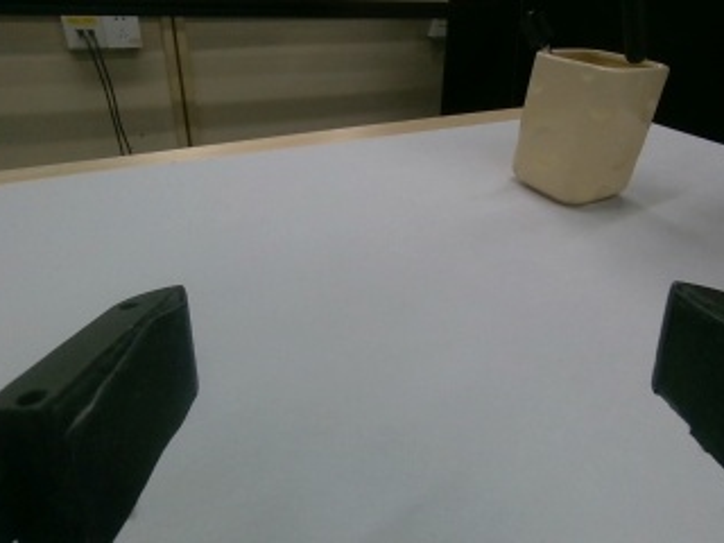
Is the spot at (216, 308) or is the spot at (59, 125) the farther one from the camera?
Answer:
spot at (59, 125)
Less than 20 cm between the lens and the spot at (449, 197)? Write 1 for yes and 0 for no.
Answer:
0
What's the distance to the spot at (89, 286) from the camera position? Answer in cm.
Answer:
27.3
Find which of the spot at (417, 177) and the spot at (700, 498) lies farther from the camera.
Answer:
spot at (417, 177)
At what distance from the camera does the spot at (383, 188) appear? Answer in cm.
Answer:
40.7
how far is it the spot at (417, 177) to the spot at (216, 308)
Answer in cm.
Answer:
23.6
